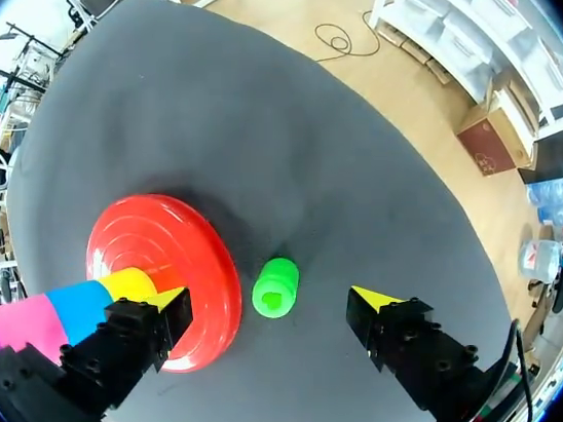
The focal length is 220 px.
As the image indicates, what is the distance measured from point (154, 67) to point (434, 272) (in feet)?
1.134

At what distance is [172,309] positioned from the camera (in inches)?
3.18

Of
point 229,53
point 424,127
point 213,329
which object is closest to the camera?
point 213,329

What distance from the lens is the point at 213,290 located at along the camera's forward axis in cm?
14.2

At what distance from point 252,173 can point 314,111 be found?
6.9 cm

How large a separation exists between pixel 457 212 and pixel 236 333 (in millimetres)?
218

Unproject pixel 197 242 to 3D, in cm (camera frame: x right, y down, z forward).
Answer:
(-5.9, 2.3, 14.6)

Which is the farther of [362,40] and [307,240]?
[362,40]

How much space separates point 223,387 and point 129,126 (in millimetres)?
284

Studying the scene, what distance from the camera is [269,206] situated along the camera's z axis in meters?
0.159

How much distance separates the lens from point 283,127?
0.159m

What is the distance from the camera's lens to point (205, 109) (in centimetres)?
16.5

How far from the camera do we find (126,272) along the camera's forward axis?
13.2cm

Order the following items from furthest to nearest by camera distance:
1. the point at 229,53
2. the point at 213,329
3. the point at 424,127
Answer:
the point at 424,127 > the point at 229,53 > the point at 213,329

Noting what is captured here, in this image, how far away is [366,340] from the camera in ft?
0.257

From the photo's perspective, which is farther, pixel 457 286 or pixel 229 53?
pixel 229 53

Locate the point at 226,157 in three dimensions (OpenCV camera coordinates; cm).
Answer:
(-4.3, -4.2, 16.2)

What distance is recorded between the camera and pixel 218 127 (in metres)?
0.163

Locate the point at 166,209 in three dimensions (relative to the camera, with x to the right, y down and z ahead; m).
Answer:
(-0.085, -0.001, 0.147)

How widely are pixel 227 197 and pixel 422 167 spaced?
0.159m

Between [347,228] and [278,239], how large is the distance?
0.051 m

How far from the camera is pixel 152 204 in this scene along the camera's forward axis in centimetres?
14.5

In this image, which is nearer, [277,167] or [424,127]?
[277,167]
